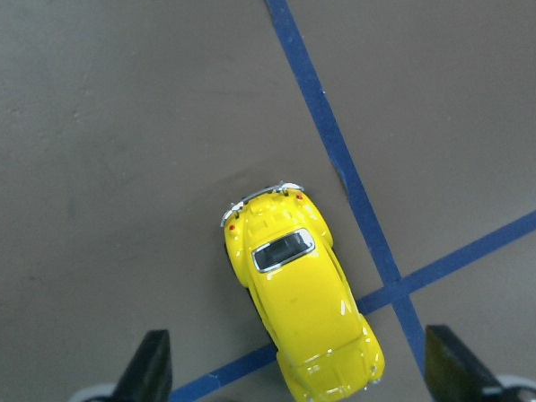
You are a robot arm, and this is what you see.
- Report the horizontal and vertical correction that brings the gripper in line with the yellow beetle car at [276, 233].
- 0.6 cm to the left / 3.6 cm up
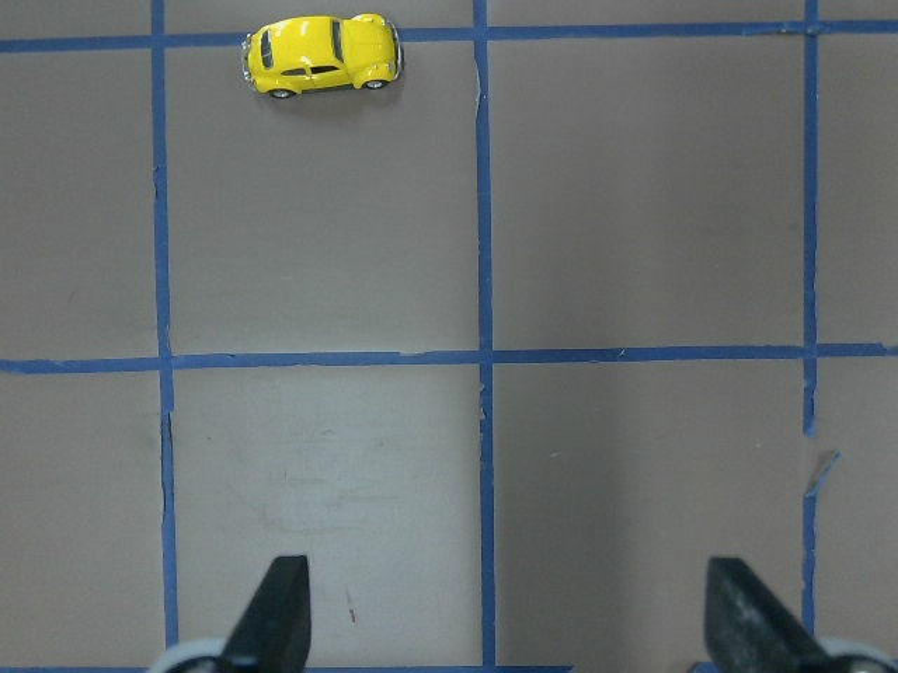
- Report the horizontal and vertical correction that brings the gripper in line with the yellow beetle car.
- 11.9 cm to the left / 21.9 cm up
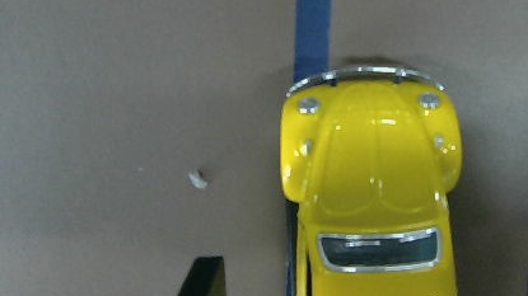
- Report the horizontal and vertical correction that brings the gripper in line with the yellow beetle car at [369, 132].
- 0.2 cm to the left / 4.3 cm up
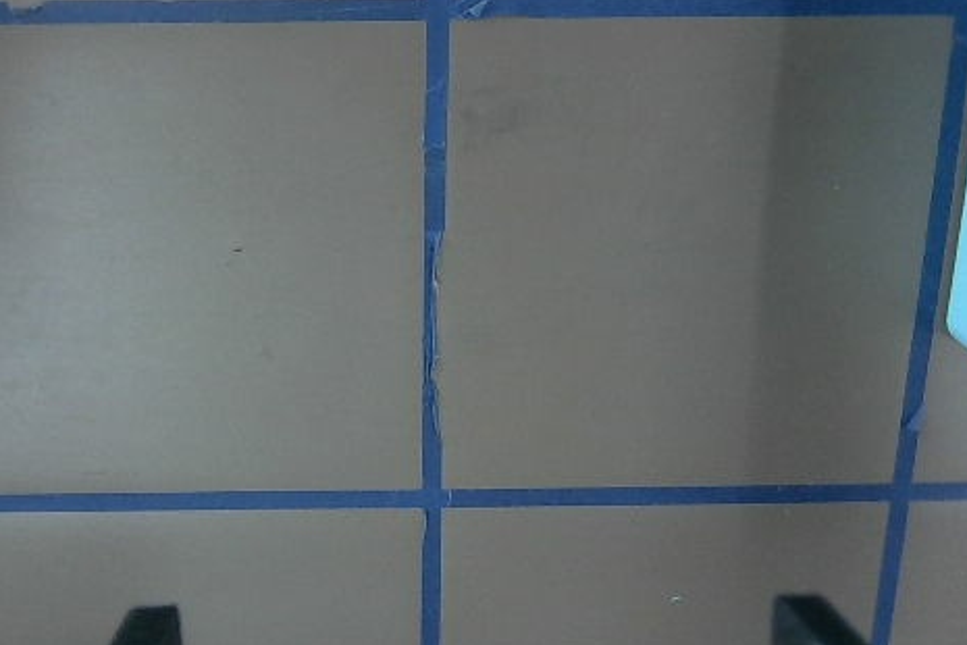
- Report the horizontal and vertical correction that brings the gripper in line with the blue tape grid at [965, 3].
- 24.1 cm to the right / 14.7 cm up
